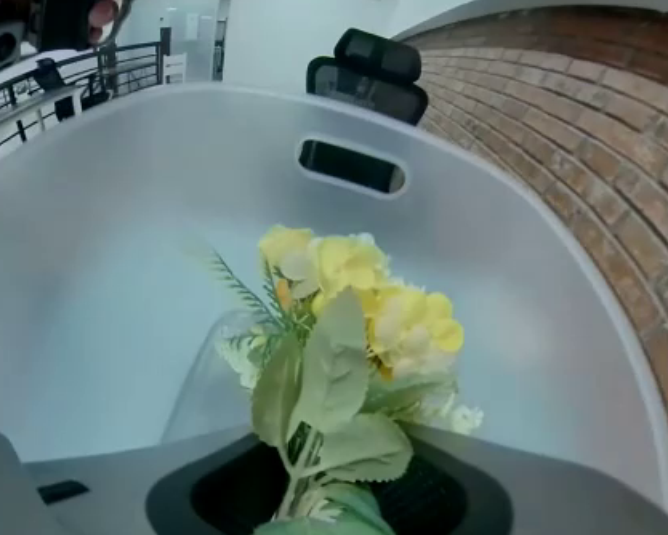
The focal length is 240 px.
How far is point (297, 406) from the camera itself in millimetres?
79

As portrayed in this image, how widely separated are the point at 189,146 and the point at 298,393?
172 millimetres

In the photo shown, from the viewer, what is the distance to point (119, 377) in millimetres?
190

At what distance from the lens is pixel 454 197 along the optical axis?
0.155m

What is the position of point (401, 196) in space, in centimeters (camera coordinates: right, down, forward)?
(4.8, -5.2, 16.8)

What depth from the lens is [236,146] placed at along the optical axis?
0.155 metres

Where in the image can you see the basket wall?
[144, 209]

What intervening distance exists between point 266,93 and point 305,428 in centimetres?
18.2

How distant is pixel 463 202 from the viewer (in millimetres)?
153

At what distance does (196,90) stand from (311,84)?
0.973m

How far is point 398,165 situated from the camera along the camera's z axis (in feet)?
0.512

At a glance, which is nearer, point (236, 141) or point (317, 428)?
point (317, 428)

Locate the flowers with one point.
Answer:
(362, 306)

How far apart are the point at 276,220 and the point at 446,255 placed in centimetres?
13.6

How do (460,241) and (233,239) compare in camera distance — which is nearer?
(460,241)

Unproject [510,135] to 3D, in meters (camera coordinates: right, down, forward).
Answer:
(0.493, -0.388, 0.561)

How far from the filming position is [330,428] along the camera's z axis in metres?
0.075

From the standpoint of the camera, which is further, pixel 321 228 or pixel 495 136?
pixel 495 136

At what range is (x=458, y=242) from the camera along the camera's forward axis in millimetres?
168
